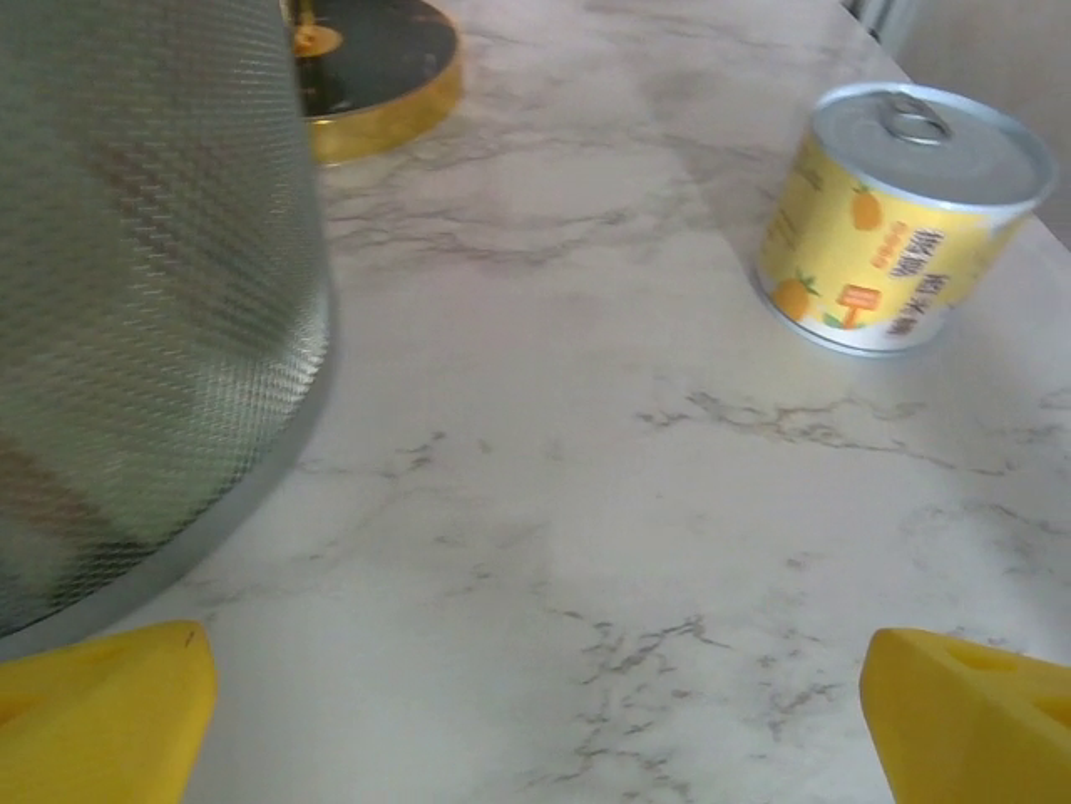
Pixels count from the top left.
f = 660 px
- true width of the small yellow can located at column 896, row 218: 6.8 centimeters
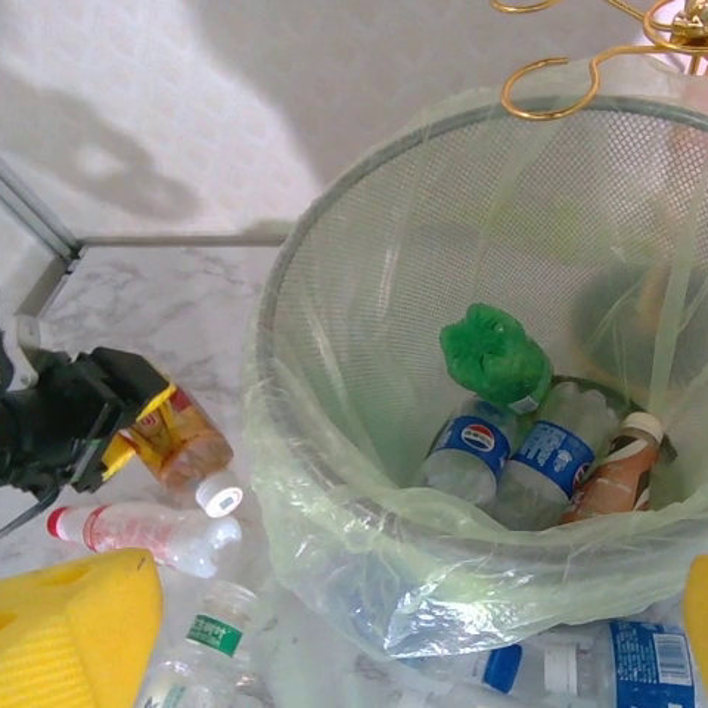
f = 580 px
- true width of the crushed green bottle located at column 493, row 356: 5.8 centimeters
